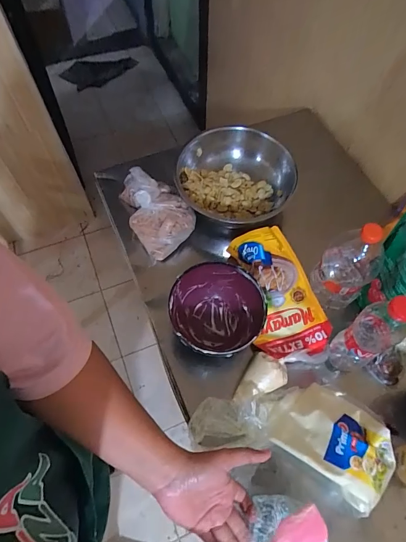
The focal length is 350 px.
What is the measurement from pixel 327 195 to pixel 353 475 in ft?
2.150

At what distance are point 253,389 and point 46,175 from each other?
3.882 feet

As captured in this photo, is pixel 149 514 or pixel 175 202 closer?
pixel 175 202

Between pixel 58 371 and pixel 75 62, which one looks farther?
pixel 75 62

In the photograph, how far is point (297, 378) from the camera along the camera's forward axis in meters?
0.667

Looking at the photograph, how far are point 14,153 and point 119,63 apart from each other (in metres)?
1.528

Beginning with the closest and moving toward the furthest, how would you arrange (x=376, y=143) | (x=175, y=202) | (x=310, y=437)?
(x=310, y=437)
(x=175, y=202)
(x=376, y=143)

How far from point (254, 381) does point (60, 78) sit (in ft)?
7.746

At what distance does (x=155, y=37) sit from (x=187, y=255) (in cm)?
215.0

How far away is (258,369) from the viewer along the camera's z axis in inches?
23.07

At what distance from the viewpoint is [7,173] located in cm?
130.7

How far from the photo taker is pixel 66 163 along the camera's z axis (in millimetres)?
1338

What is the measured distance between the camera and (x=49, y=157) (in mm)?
1294

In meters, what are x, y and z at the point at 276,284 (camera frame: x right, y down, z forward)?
(0.146, 0.028, 0.694)

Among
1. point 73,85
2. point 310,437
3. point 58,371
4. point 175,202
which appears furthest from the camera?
point 73,85

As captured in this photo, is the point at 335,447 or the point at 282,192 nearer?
the point at 335,447

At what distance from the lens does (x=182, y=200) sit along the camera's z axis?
0.722m

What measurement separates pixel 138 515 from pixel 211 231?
0.935 m

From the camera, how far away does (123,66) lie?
2342mm

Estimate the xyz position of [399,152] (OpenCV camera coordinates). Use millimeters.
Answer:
(446, -270, 789)

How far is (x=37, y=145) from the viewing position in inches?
48.91

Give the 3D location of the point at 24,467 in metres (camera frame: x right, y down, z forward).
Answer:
(-0.137, 0.151, 0.268)

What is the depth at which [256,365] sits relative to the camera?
1.939ft
